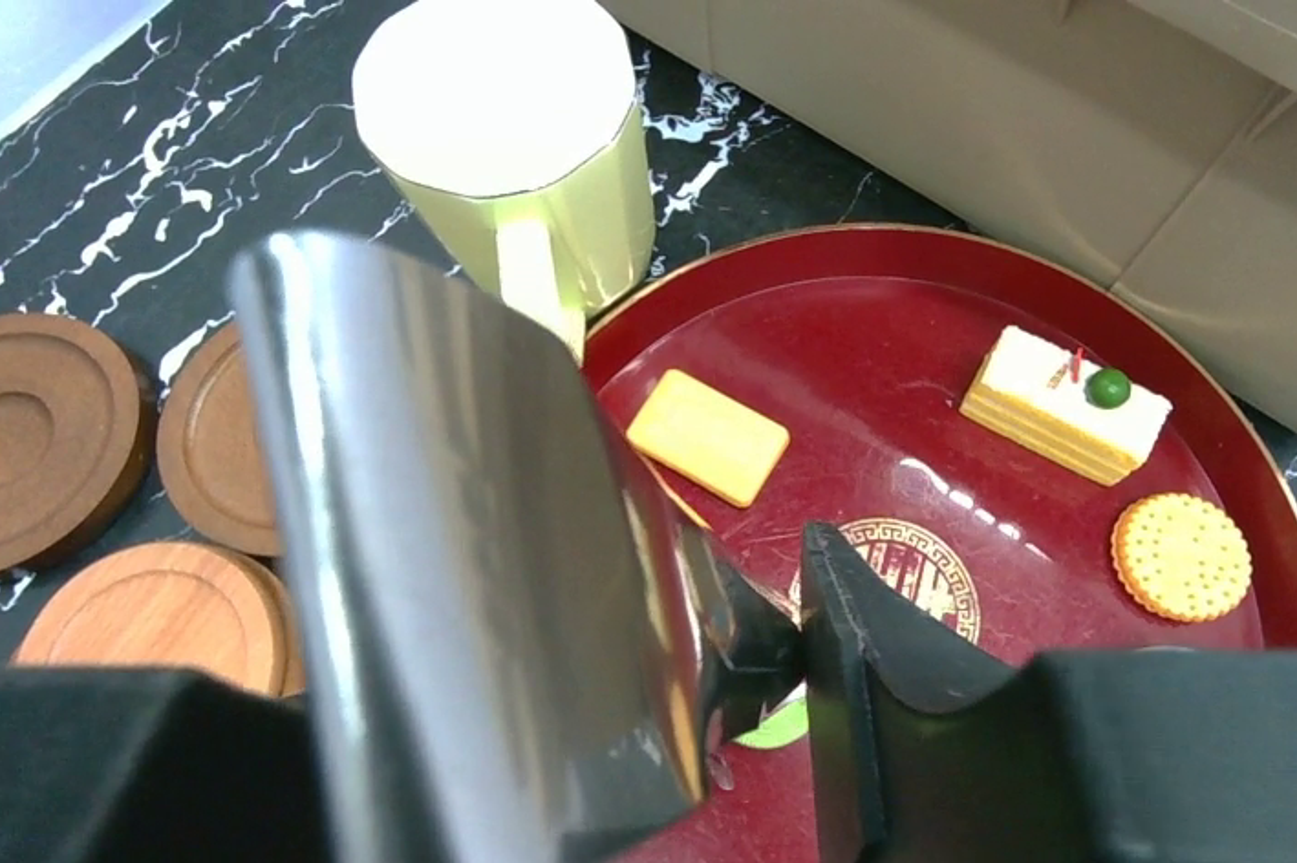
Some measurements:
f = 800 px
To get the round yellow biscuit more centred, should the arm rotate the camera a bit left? no
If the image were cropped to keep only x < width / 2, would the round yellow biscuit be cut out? yes
